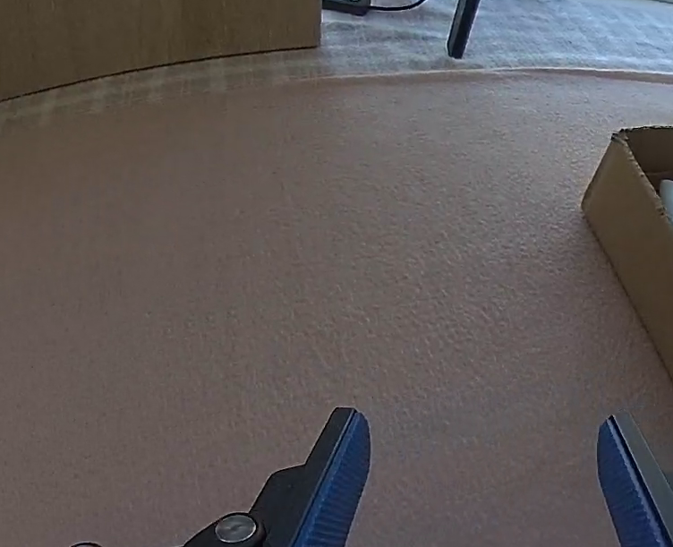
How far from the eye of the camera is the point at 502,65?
0.418 m

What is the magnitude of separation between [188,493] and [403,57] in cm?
34.9

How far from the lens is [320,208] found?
0.316 metres

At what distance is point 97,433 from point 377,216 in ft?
0.624

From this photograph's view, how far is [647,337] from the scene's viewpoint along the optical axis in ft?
0.860

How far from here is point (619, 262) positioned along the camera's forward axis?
11.06 inches

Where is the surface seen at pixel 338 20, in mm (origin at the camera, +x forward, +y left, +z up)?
(455, 8, 223)

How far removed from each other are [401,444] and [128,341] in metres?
0.144

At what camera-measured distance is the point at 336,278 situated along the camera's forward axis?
28.7cm

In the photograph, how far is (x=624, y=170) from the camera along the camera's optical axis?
260 millimetres

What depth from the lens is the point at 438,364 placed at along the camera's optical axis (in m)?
0.257

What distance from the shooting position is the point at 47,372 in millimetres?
254

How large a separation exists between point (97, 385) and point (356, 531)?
14.1 centimetres

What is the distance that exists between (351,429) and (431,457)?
0.449 feet

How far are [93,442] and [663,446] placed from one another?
0.901 ft

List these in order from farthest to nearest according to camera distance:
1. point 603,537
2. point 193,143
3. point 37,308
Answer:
point 193,143 > point 37,308 > point 603,537

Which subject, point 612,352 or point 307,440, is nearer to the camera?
point 307,440

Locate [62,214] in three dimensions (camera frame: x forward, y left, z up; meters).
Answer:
(0.316, 0.176, 0.036)

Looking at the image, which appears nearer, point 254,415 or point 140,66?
point 254,415

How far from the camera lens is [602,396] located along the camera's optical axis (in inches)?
9.62

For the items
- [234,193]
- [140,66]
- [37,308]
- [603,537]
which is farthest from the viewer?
[140,66]

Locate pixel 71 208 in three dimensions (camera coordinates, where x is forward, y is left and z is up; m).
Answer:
(0.319, 0.171, 0.040)
